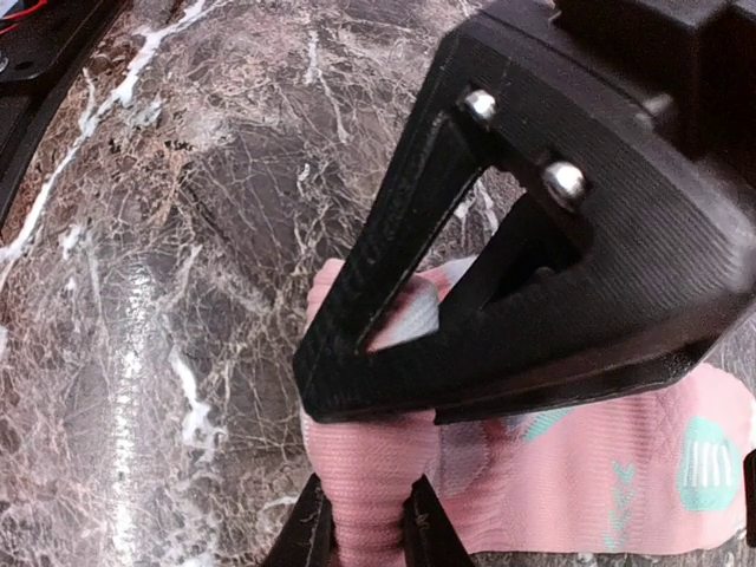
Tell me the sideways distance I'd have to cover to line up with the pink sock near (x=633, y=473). Maybe 3.9 in right.
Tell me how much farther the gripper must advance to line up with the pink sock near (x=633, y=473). 0.5 in or so.
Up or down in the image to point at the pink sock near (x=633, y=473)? The gripper should go down.
